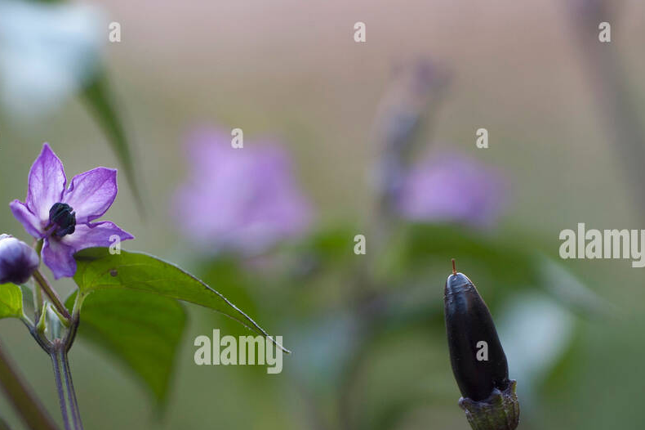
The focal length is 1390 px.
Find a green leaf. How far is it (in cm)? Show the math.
Location: (152, 280)
Endpoints: (77, 257), (287, 351)
Apparent size = √((287 − 77)² + (351 − 257)²) = 230 px
Real size ≈ 3.6 cm
Depth = focal length × real size / apparent size = 1390 × 3.6 / 230 = 21.8 cm
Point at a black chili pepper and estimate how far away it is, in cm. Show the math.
Location: (472, 340)
Endpoints: (453, 262), (487, 397)
Apparent size = √((487 − 453)² + (397 − 262)²) = 139 px
Real size ≈ 2.1 cm
Depth = focal length × real size / apparent size = 1390 × 2.1 / 139 = 21.0 cm
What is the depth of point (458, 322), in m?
0.205
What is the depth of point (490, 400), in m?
0.210
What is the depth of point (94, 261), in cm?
22.4
